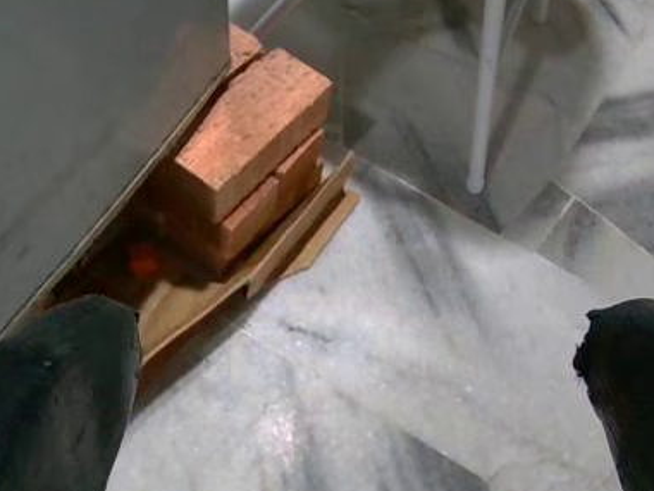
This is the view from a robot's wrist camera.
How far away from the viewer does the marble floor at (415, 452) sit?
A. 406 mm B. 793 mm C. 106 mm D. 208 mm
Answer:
B
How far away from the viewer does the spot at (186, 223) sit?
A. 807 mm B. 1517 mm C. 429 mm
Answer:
A
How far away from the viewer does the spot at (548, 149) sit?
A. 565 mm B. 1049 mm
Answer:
B
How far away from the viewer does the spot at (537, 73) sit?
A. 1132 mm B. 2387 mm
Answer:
A
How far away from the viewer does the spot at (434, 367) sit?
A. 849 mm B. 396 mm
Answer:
A
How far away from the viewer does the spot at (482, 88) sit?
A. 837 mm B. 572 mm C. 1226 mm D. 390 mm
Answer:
A
